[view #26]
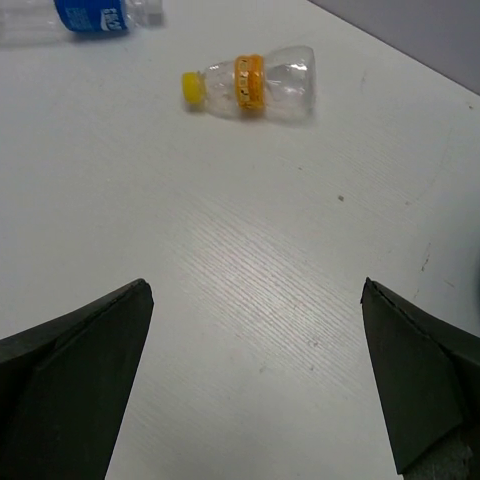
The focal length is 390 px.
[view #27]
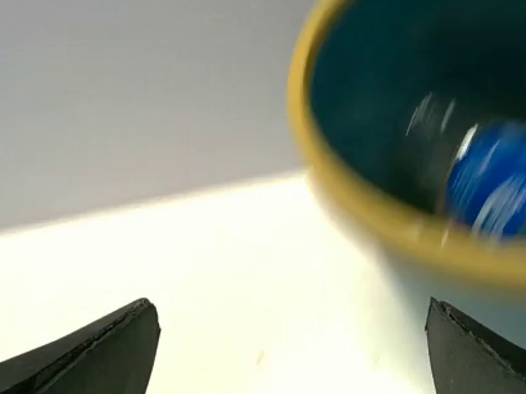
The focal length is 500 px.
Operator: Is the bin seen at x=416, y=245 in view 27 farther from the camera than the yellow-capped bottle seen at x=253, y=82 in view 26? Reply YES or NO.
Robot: NO
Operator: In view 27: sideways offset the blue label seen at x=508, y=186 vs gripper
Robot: 12.6 cm to the right
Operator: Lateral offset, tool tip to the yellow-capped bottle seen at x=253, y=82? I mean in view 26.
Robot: 1.7 cm to the left
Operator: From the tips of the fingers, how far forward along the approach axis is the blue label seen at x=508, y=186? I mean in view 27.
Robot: 14.9 cm
